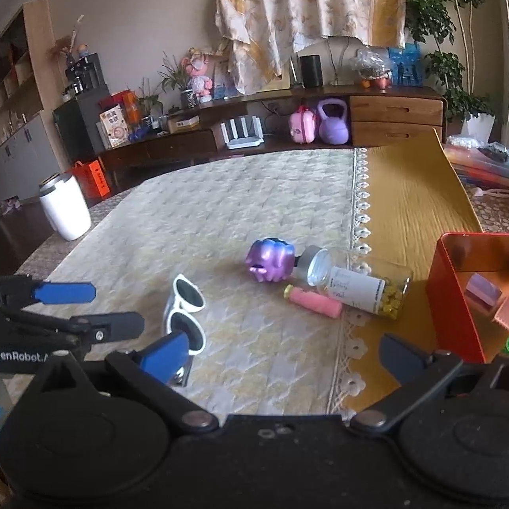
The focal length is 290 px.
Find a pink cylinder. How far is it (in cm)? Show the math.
Position in the image: (315, 303)
Endpoints: (283, 292), (341, 311)
Apparent size = sqrt((341 - 283)**2 + (311 - 292)**2) = 61 px
Physical size ~ 6.1 cm
Depth = focal length * physical size / apparent size = 290 * 6.1 / 61 = 29.0 cm
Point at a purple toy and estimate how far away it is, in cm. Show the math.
Position in the image: (269, 258)
Endpoints: (270, 237), (270, 282)
Apparent size = 282 - 237 = 45 px
Physical size ~ 4.7 cm
Depth = focal length * physical size / apparent size = 290 * 4.7 / 45 = 30.3 cm
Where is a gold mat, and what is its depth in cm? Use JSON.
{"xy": [406, 200], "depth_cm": 42.4}
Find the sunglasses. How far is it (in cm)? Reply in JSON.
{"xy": [185, 311], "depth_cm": 26.9}
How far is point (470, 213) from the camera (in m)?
0.363
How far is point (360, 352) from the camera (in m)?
0.244
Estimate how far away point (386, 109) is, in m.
1.314
